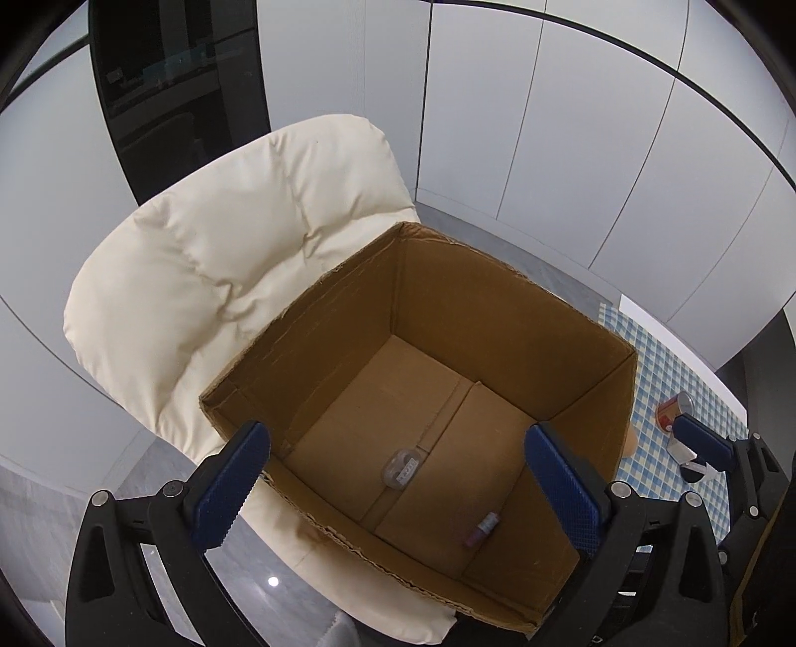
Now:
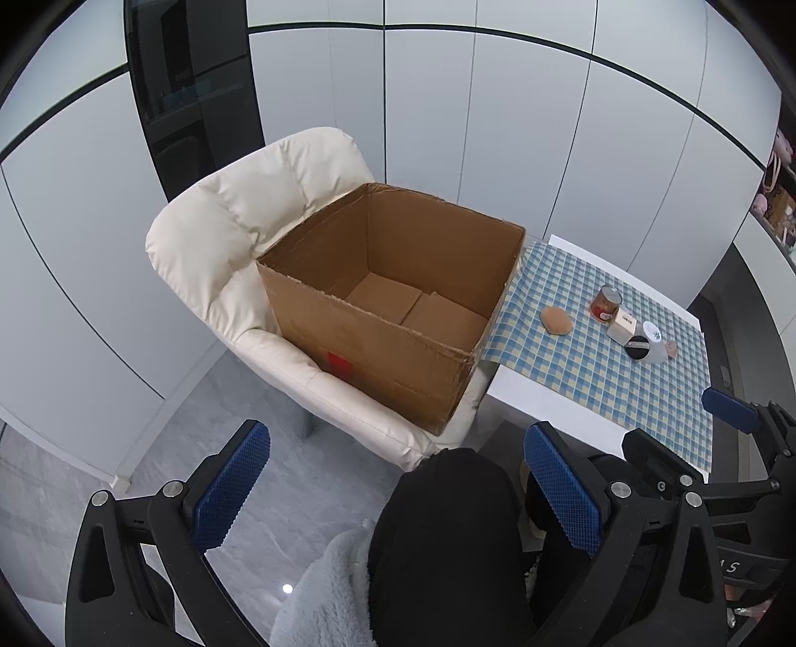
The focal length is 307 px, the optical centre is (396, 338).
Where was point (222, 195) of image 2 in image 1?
[171, 230]
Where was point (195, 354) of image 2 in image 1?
hidden
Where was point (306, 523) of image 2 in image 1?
[296, 580]
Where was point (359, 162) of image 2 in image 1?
[390, 172]
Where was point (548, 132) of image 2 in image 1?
[616, 150]
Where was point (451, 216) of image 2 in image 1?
[533, 305]
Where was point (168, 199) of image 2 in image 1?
[138, 203]
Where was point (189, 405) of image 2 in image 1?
hidden
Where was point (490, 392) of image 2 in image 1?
hidden
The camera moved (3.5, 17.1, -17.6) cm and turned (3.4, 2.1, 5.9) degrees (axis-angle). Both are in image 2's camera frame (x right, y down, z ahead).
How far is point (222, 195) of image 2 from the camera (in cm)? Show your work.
In image 1: (171, 230)
Lens distortion: too large to triangulate
Estimated depth ≈ 42.5 cm
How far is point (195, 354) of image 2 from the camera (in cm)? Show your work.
In image 1: hidden, so can't triangulate
Estimated depth ≈ 89.9 cm
